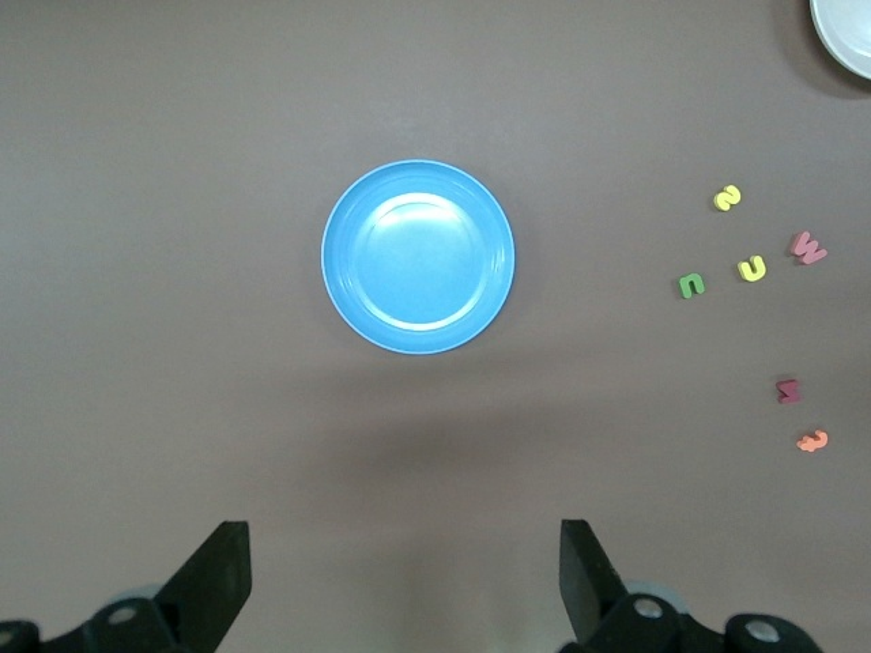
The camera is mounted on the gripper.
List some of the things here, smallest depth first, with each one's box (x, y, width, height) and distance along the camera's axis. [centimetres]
- blue plate: [321, 161, 193, 193]; 55.5 cm
- pink letter: [791, 231, 36, 34]; 55.6 cm
- yellow letter: [738, 256, 28, 26]; 56.2 cm

